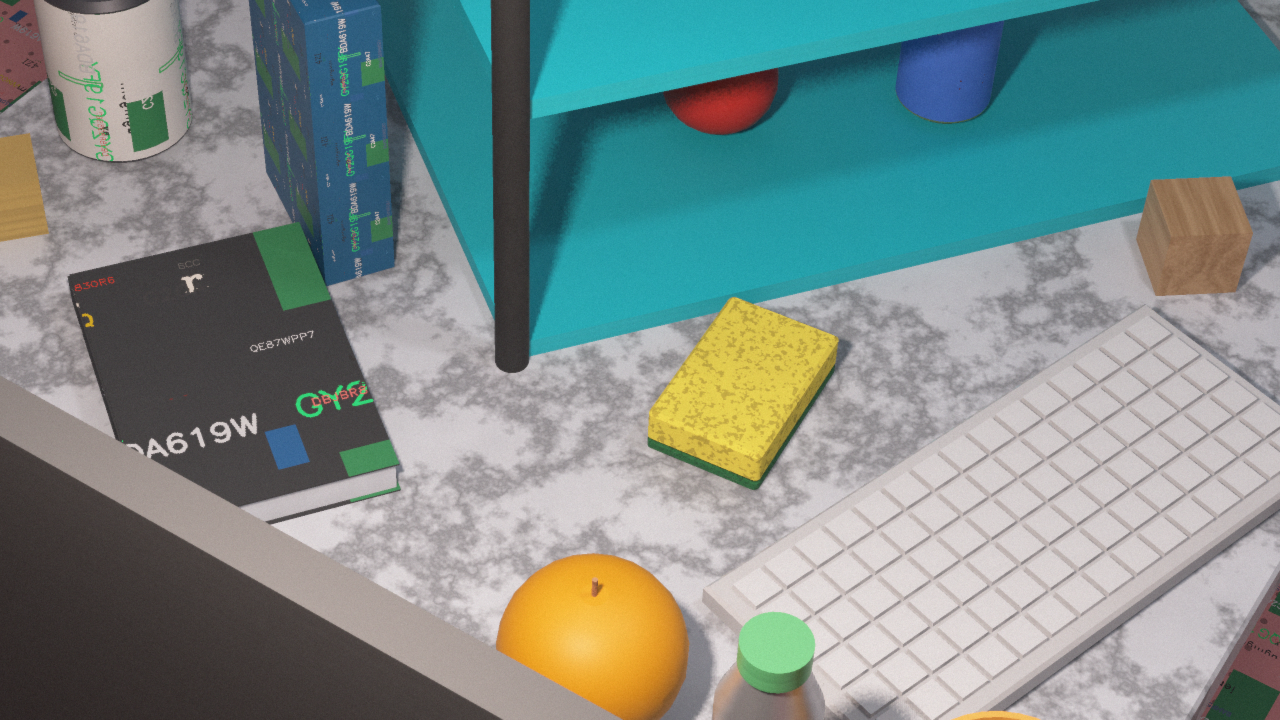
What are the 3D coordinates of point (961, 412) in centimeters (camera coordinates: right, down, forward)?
(16.1, 2.6, 122.6)

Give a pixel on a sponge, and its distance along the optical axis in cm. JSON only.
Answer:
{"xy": [742, 393], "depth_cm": 119.5}

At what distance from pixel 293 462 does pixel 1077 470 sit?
1.229 ft

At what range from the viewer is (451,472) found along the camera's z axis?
1.188 m

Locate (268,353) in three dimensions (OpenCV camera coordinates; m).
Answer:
(-0.183, -0.003, 1.211)

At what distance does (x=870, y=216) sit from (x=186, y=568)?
60.2cm

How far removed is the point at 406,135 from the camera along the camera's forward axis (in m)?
1.355

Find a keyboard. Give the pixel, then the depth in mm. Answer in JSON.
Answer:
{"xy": [1022, 529], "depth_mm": 1153}

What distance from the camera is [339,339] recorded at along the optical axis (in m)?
1.219

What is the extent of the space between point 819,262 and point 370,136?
244 mm

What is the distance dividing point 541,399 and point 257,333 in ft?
0.475

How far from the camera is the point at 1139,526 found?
1159mm

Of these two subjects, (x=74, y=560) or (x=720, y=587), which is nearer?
(x=74, y=560)

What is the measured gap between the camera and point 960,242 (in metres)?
1.297

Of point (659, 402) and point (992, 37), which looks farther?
point (992, 37)

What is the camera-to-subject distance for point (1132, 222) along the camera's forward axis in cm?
132.7

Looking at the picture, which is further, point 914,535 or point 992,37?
point 992,37

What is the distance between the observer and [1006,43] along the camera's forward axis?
55.55 inches

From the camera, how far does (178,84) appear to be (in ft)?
4.322
